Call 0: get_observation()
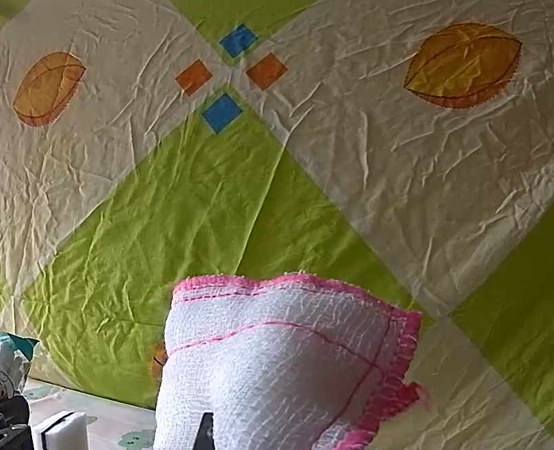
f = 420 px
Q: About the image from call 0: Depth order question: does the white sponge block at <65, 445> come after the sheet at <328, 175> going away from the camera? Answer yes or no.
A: no
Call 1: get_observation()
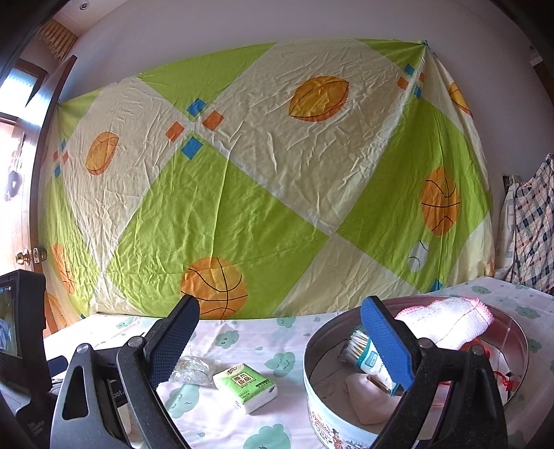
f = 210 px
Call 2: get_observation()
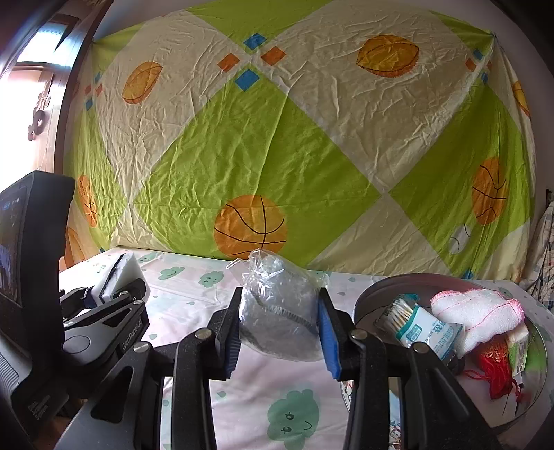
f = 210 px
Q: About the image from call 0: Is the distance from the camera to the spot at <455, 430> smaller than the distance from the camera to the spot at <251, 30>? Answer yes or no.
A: yes
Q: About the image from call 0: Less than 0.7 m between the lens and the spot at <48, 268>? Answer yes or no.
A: yes
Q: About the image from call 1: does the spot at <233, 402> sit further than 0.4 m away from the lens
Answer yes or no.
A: no
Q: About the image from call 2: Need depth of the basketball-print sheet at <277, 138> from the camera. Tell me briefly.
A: The distance between the lens and the basketball-print sheet at <277, 138> is 0.341 m.
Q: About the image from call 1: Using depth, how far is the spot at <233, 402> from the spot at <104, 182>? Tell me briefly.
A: The Euclidean distance from the spot at <233, 402> to the spot at <104, 182> measures 0.549 m.
